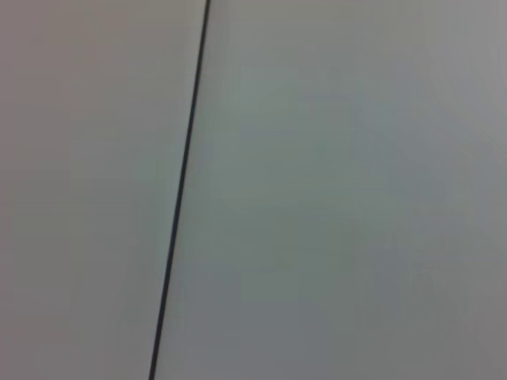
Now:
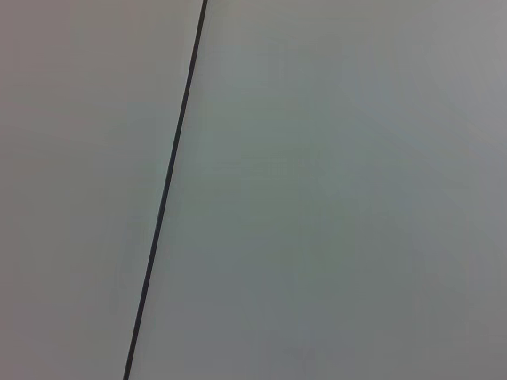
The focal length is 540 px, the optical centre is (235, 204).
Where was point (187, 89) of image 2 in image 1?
[193, 102]
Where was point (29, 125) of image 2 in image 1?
[24, 150]
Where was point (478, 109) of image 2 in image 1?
out of view
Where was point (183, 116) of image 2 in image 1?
[191, 130]
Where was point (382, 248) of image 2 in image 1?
[418, 260]
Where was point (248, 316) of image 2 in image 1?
[275, 344]
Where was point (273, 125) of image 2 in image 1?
[288, 133]
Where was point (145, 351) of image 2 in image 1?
out of view
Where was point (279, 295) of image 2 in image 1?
[308, 318]
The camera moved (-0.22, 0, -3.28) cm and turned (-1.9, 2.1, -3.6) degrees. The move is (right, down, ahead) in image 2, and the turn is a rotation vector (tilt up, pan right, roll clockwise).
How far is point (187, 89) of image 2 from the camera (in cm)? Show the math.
Match in image 1: (193, 102)
Lens distortion: small
Without the rotation = (193, 102) rotated by (1.9, -2.1, 3.6) degrees = (180, 80)
Shift in y = 80 - 89 = -9 px, too small to triangulate
Estimated depth ≈ 42.7 cm
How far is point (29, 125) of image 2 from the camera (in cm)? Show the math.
Match in image 1: (24, 150)
Lens distortion: small
Without the rotation = (24, 150) rotated by (1.9, -2.1, 3.6) degrees = (4, 117)
Shift in x = 4 - 29 = -25 px
Pixels from centre = 4 - 235 = -231 px
Depth = (focal length * move right - pixels from centre * move ahead) / shift = (540 * (-0.22) - (-231) * (-3.28)) / (-25) = (-118.8 - 757.68) / (-25) = -876.48 / (-25) = 35.1 cm
